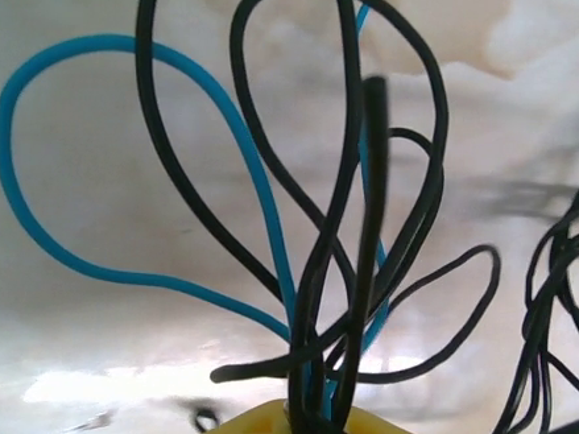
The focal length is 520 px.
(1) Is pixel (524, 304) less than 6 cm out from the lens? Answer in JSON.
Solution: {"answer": false}
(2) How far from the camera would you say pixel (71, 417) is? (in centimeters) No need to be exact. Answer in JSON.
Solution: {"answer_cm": 12}
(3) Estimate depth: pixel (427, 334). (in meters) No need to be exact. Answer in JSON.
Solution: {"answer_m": 0.14}
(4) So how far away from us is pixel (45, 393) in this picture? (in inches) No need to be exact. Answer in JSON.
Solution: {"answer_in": 5}
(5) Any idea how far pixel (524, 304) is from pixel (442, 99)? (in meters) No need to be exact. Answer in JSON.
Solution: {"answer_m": 0.07}
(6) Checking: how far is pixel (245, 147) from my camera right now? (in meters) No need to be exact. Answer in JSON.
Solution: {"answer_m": 0.12}
